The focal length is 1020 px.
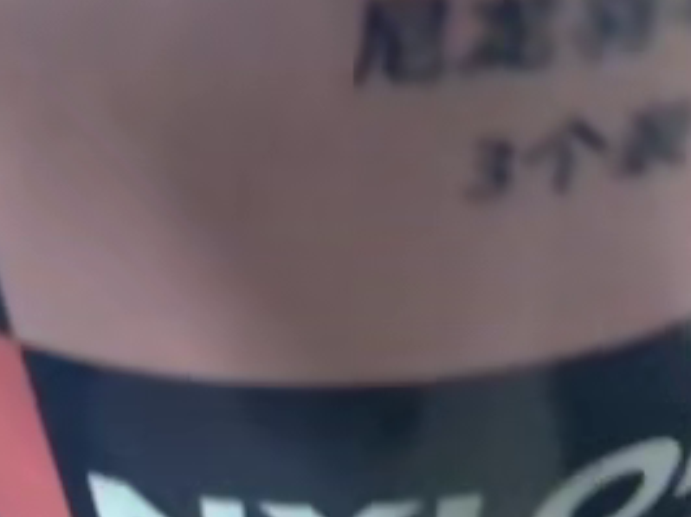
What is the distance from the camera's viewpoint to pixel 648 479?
0.06 m

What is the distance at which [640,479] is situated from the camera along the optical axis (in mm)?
57

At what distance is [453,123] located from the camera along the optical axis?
38mm

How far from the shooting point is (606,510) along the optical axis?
2.23 inches

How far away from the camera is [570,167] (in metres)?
0.04
